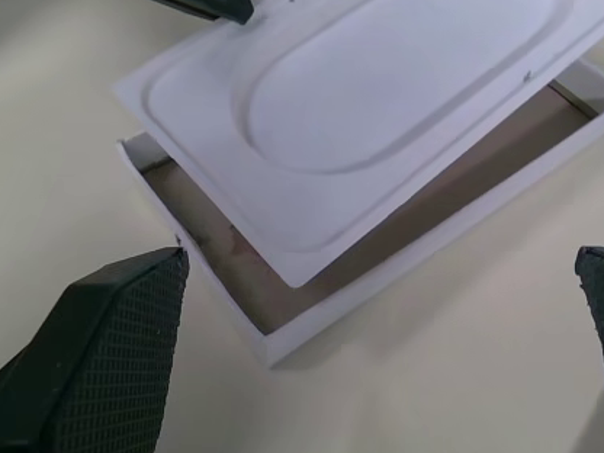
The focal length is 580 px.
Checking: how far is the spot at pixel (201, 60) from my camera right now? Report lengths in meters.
0.185 m

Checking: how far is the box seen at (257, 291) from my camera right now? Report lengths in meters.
0.182 m

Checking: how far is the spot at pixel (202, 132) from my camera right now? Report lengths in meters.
0.173 m

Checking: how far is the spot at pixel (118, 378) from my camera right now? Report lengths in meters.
0.072 m

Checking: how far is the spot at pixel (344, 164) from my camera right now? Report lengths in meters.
0.169 m

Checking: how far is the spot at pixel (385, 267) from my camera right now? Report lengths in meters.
0.175 m

